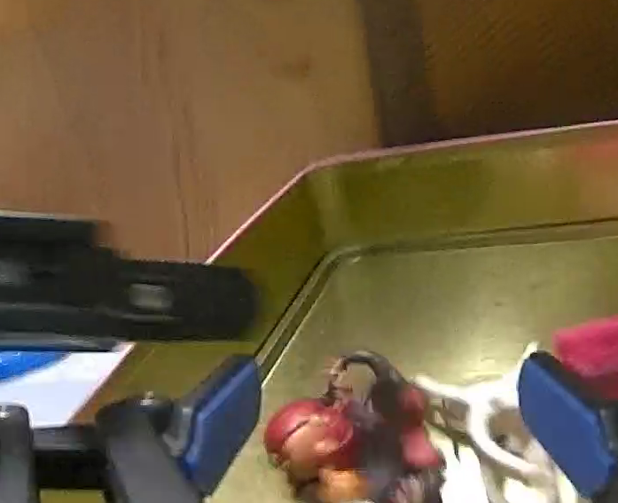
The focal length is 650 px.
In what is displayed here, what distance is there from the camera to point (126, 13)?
0.392 metres

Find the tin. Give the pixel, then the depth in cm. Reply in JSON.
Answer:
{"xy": [559, 153], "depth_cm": 32.9}

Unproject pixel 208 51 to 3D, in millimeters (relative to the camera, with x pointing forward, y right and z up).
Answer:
(400, -65, 123)

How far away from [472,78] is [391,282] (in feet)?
0.406

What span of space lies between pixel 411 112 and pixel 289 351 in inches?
6.16

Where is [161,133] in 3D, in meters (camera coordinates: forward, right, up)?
(0.432, -0.099, 0.077)

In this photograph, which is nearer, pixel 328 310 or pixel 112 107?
pixel 328 310

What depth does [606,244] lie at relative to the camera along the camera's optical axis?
0.325m

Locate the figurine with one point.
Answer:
(346, 437)

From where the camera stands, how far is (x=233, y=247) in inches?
12.82

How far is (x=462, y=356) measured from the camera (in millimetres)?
287

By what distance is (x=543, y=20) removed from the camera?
333 millimetres

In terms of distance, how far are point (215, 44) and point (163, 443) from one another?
34.7 centimetres

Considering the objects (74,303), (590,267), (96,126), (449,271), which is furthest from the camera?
(96,126)

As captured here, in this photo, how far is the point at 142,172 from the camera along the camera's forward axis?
44.9 cm

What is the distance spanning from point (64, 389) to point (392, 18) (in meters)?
0.279

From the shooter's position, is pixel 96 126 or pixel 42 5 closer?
pixel 42 5

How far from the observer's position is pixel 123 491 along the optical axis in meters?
0.074

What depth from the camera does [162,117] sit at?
42.6 cm
